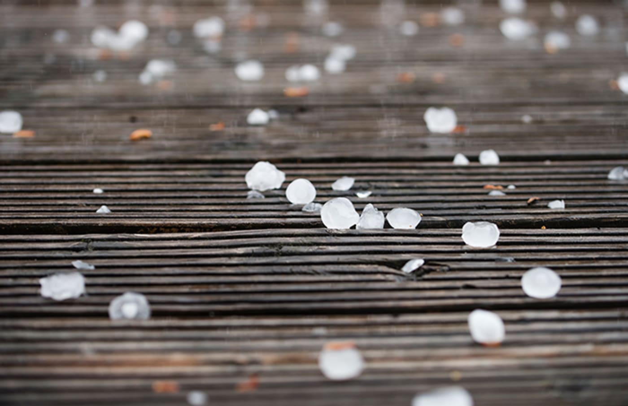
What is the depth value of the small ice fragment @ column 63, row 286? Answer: 26.4 cm
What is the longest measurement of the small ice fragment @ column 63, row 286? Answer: 1.8 cm
